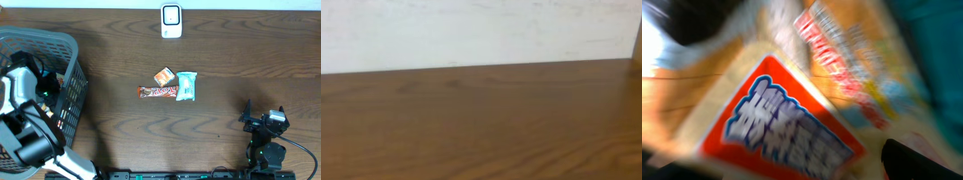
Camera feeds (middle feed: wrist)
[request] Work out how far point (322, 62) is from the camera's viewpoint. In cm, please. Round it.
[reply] Roughly 55 centimetres
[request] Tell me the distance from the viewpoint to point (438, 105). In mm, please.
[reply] Roughly 461 millimetres
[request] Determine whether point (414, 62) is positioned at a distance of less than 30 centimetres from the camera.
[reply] No
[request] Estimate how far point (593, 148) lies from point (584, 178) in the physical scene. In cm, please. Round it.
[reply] Roughly 6 centimetres
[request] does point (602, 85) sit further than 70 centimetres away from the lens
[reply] No
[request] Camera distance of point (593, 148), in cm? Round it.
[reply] Roughly 36 centimetres
